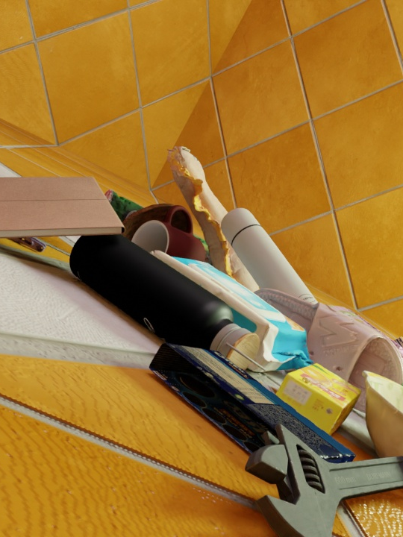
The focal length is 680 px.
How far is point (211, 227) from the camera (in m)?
0.99
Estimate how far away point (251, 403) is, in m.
0.50
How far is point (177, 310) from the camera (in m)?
0.61
